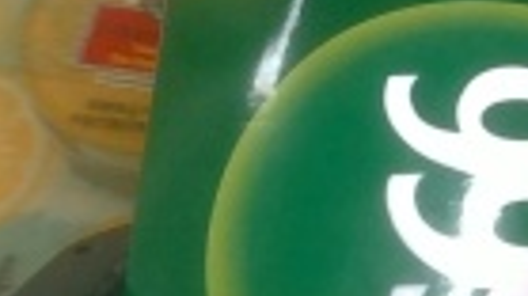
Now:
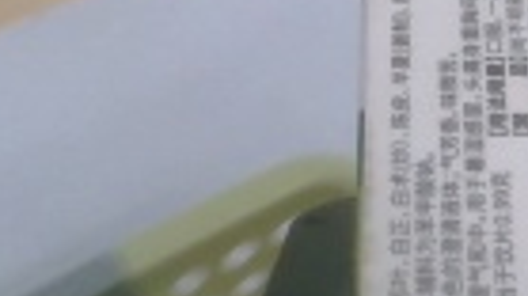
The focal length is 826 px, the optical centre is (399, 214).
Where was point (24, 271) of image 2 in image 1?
out of view
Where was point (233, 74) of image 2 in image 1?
out of view
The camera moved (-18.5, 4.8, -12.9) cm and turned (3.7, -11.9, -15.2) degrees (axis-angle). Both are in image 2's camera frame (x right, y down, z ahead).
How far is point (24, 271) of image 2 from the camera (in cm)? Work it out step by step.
In image 1: out of view, so can't triangulate
Depth ≈ 28.9 cm
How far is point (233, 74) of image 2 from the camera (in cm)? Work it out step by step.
In image 1: out of view, so can't triangulate
Depth ≈ 33.7 cm
